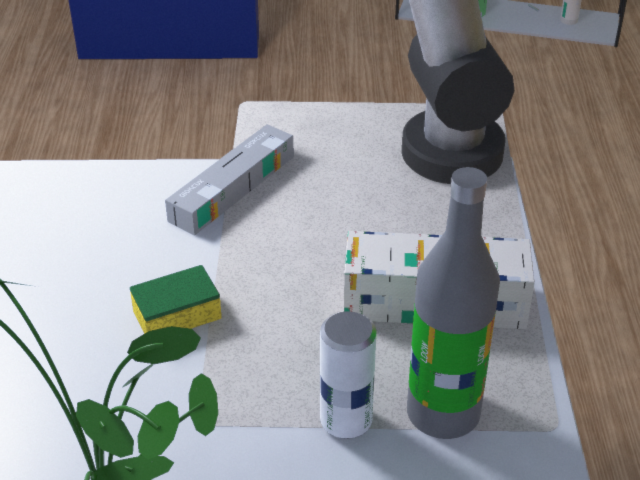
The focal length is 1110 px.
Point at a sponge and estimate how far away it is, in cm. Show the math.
Position in the image: (176, 300)
Endpoints: (135, 315), (216, 290)
Span in pixels = √((216 - 135)² + (315 - 290)²) = 85 px
True span ≈ 9.2 cm
Distance from the camera = focal length · true span / span in pixels = 1110 · 9.2 / 85 = 120.1 cm
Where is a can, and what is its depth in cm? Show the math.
Position in the image: (347, 374)
Endpoints: (320, 375), (374, 375)
Span in pixels = 374 - 320 = 54 px
True span ≈ 5.2 cm
Distance from the camera = focal length · true span / span in pixels = 1110 · 5.2 / 54 = 106.9 cm
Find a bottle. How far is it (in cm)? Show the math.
Position in the image: (454, 318)
Endpoints: (415, 298), (495, 306)
Span in pixels = √((495 - 415)² + (306 - 298)²) = 80 px
True span ≈ 7.3 cm
Distance from the camera = focal length · true span / span in pixels = 1110 · 7.3 / 80 = 101.3 cm
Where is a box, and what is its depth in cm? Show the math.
Position in the image: (229, 179)
Endpoints: (217, 162), (243, 195)
Span in pixels = √((243 - 217)² + (195 - 162)²) = 42 px
True span ≈ 5.3 cm
Distance from the camera = focal length · true span / span in pixels = 1110 · 5.3 / 42 = 140.1 cm
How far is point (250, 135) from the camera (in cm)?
150.8
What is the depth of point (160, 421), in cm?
75.5
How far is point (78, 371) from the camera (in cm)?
118.2
